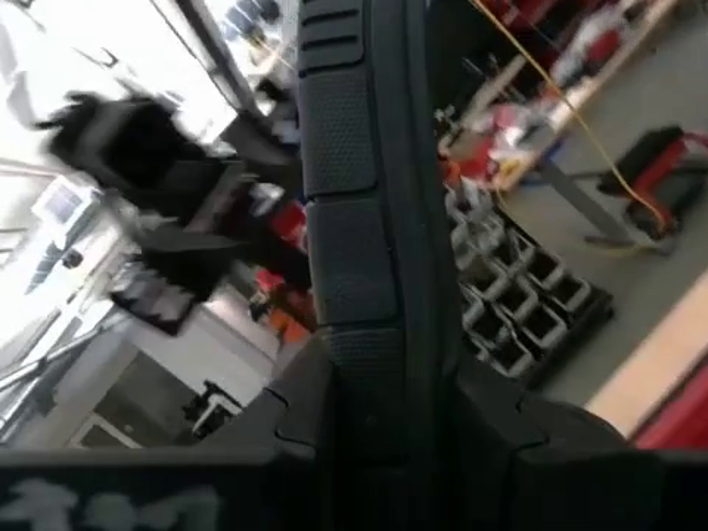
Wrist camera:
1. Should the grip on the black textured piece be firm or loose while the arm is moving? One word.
Firm
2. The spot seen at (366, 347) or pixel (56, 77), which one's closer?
The spot seen at (366, 347).
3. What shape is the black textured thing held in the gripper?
It's a long, straight bar shape with raised, roughly rectangular pads along it.
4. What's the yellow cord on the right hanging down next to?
It hangs down next to the red and black item standing on the grey floor.
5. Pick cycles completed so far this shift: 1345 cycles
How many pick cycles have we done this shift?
We've done 1345 pick cycles so far this shift.
